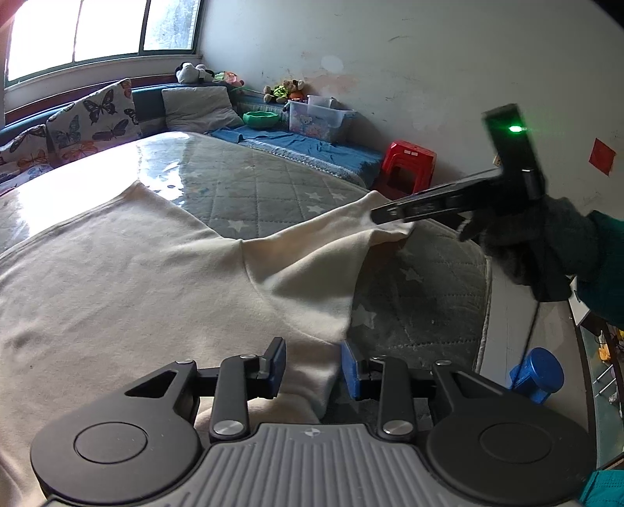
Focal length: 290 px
- the point at column 559, row 261 observed depth: 191 mm.
- sensor-to-point at column 492, row 255 distance: 240 mm.
- the point at column 183, row 265 z-depth: 220 mm.
- sensor-to-point at column 438, row 159 distance: 1775 mm.
- the point at column 66, row 243 → the point at column 438, row 159 length: 2075 mm.
- distance between the point at column 183, row 265 and the point at column 94, row 379: 119 mm.
